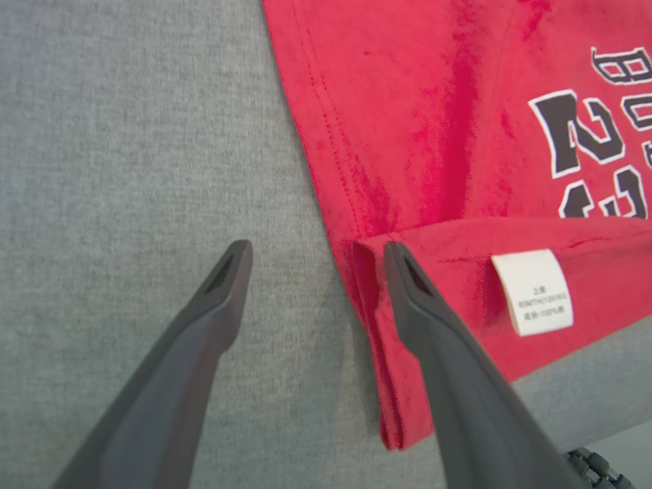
Prompt: Quick one: depth of the garment located at [447, 136]?
A. 11.0 cm B. 7.9 cm C. 15.4 cm
Response: C. 15.4 cm

Prompt: What's the camera depth reading for the spot at pixel [458, 21]?
A. 32.3 cm B. 63.9 cm C. 16.4 cm
Response: C. 16.4 cm

Prompt: Depth to the spot at pixel [520, 329], please.
A. 8.8 cm B. 13.0 cm C. 28.4 cm D. 19.2 cm
Response: B. 13.0 cm

Prompt: I want to know how far the spot at pixel [280, 394] is from the camera.
A. 24.6 cm B. 12.5 cm
Response: B. 12.5 cm

Prompt: Find the depth of the spot at pixel [469, 138].
A. 26.9 cm B. 15.3 cm
Response: B. 15.3 cm

Prompt: From the viewpoint of this shot, is the spot at pixel [625, 202] under 50 cm away?
A. Yes B. No
Response: A. Yes

